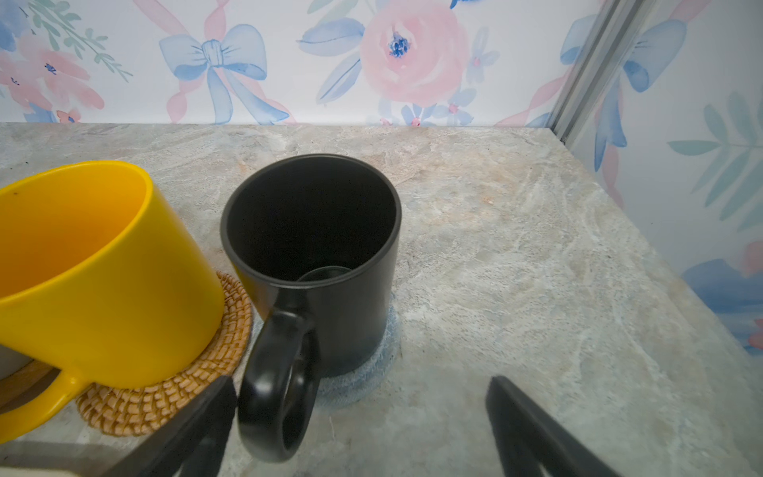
Query: What's the sideways correction so the jaws line up with the black cup at (311, 217)? Reply in plain English.
Result: For the black cup at (311, 217): 1.2 inches to the left.
Query: What's the sideways correction so the jaws line up with the rattan coaster at (120, 411)? Reply in plain English.
Result: For the rattan coaster at (120, 411): 5.4 inches to the left.
Query: In the camera's picture, would you move the gripper up or down to point at the rattan coaster at (120, 411)? Reply in plain English.
Result: Camera frame says down.
Query: How much does the wrist need to advance for the fingertips to be even with the rattan coaster at (120, 411)? Reply in plain English.
Result: 1.4 inches in the pointing direction.
